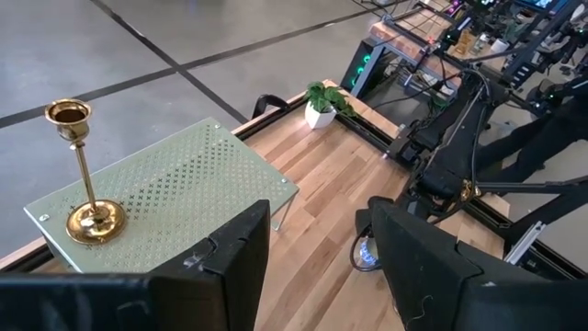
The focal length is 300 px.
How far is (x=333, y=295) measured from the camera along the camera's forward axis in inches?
23.17

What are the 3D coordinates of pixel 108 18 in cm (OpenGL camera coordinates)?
(-158.8, 127.0, -249.6)

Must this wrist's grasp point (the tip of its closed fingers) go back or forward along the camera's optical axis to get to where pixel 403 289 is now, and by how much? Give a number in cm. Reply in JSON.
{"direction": "back", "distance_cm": 2.6}

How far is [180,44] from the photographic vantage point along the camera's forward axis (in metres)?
2.569

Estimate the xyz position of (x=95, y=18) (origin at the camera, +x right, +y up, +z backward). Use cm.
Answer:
(-166.4, 123.9, -243.6)

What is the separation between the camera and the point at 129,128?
1820 mm

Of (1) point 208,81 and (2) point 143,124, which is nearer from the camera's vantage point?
(2) point 143,124

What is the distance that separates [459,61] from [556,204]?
1.300 metres

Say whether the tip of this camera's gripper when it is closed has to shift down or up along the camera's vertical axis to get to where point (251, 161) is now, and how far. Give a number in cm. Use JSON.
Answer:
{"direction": "up", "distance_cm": 3.2}

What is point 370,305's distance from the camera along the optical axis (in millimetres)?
599

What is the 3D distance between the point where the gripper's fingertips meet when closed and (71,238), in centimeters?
39.2

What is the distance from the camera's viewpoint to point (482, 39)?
206.5 cm

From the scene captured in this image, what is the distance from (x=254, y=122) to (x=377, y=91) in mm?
2332

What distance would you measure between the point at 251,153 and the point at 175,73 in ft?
6.777

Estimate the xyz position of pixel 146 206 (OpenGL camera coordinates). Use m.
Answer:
(-0.215, -0.055, -0.427)

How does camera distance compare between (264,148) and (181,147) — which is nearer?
(181,147)

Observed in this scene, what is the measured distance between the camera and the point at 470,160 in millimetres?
496

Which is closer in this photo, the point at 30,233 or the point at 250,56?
the point at 30,233

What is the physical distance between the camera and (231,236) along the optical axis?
77 mm

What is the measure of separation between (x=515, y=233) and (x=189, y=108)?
1.973 metres

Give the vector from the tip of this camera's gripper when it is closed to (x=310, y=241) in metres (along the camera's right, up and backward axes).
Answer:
(0.023, -0.142, -0.547)

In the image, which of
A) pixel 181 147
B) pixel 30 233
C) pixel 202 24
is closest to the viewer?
pixel 181 147

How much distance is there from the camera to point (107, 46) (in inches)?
88.85

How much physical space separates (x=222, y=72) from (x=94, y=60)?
36.22 inches

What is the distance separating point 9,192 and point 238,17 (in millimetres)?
2671

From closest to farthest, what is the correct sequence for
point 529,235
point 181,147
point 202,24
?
point 181,147, point 529,235, point 202,24

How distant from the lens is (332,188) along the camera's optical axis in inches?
30.84
